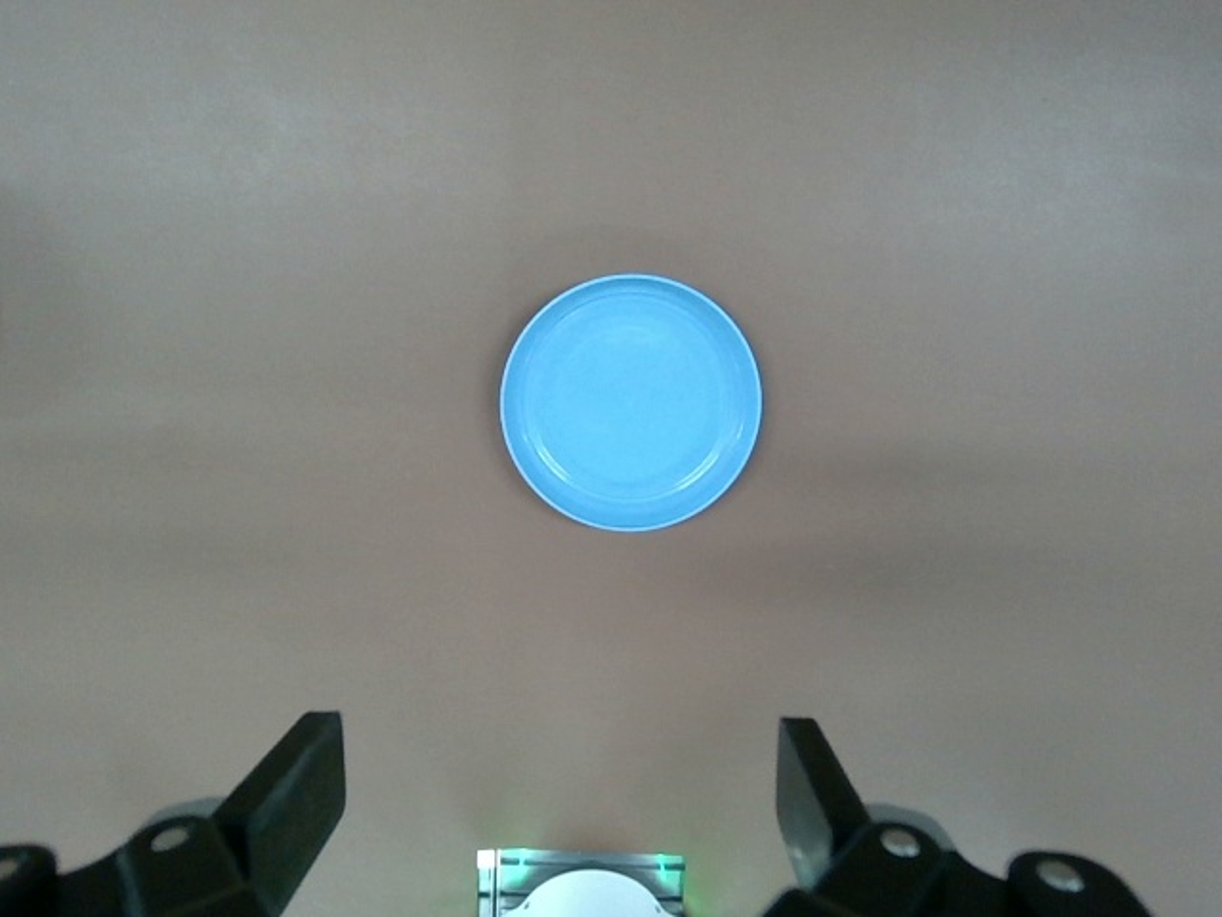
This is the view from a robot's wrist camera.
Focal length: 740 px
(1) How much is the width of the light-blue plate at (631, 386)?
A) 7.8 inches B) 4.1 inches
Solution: A)
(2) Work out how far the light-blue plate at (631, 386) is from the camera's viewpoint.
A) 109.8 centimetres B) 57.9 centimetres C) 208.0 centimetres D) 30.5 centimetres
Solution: B)
